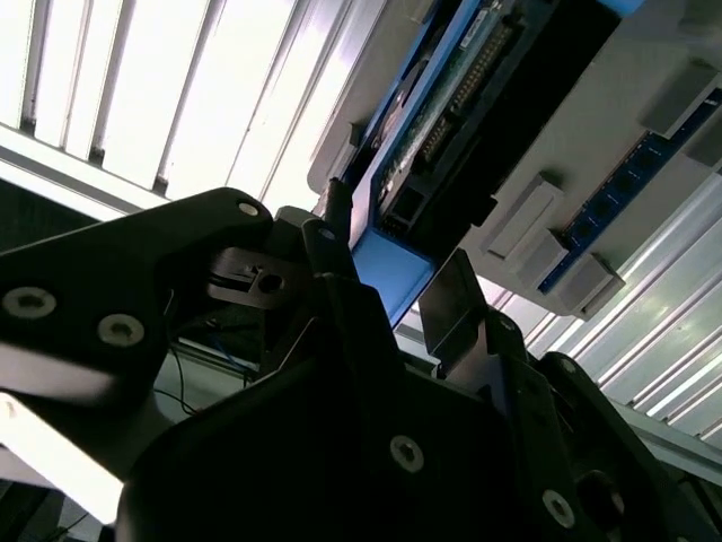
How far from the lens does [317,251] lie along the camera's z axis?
10.5 cm

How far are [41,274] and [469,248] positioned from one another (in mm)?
247

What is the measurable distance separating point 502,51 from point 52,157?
0.278 meters

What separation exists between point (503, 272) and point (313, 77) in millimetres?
167

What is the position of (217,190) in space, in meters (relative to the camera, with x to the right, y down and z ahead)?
(-0.034, -0.019, 0.107)

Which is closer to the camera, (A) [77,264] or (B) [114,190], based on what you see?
(A) [77,264]

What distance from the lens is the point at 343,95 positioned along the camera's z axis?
0.245 metres

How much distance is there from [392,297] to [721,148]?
0.740 ft

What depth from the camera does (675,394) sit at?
14.12 inches

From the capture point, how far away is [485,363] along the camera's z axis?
10.3cm

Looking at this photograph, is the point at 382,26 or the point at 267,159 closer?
the point at 382,26

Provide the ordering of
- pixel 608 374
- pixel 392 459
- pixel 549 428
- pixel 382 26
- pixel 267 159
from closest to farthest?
pixel 392 459 → pixel 549 428 → pixel 382 26 → pixel 267 159 → pixel 608 374

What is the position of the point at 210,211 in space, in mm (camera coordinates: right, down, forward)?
(-33, -12, 98)

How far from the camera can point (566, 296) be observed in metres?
0.290

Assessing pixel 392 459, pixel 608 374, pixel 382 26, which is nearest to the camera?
pixel 392 459

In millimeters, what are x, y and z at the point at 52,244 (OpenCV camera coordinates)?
(-50, -4, 72)

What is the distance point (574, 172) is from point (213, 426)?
0.844 feet

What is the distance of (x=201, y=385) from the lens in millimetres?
1272

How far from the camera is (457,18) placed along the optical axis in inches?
5.23

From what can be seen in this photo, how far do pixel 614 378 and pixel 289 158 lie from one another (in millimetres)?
300

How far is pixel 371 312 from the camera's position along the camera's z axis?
8.8 cm

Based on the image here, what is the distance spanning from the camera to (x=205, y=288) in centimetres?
10.0
